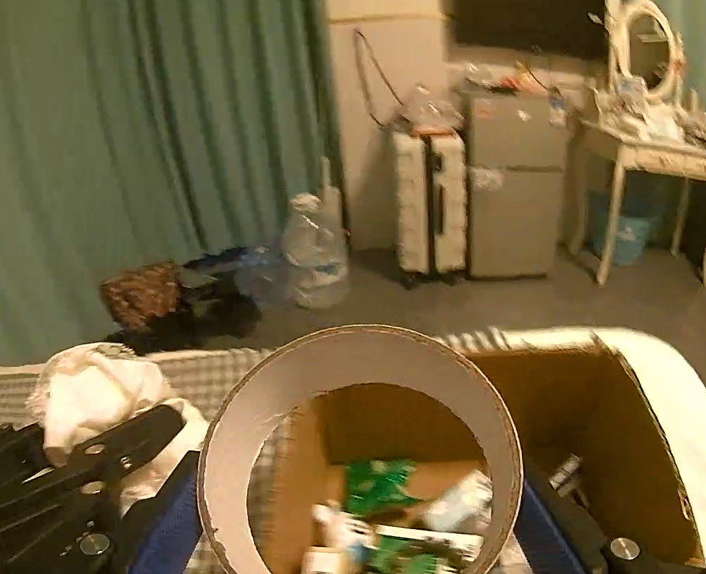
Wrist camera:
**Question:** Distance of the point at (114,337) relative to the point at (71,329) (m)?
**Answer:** 0.276 metres

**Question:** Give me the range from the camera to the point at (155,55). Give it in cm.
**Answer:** 167.7 centimetres

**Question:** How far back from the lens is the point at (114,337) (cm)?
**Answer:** 152.4 centimetres

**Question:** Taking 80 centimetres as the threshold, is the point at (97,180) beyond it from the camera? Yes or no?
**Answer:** Yes

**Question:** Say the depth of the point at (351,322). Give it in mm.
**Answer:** 1617 millimetres

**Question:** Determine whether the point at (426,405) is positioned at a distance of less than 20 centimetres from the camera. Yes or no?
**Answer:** No

